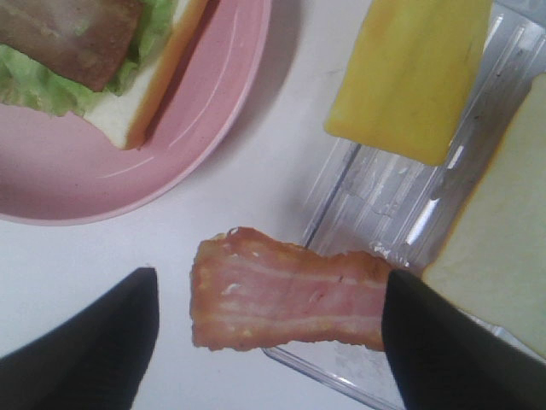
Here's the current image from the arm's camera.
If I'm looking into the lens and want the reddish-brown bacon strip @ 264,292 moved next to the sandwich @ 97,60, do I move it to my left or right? right
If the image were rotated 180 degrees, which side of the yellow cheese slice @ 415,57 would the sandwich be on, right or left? right
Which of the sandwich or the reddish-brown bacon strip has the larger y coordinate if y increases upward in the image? the sandwich
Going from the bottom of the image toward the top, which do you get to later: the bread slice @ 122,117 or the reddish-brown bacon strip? the bread slice
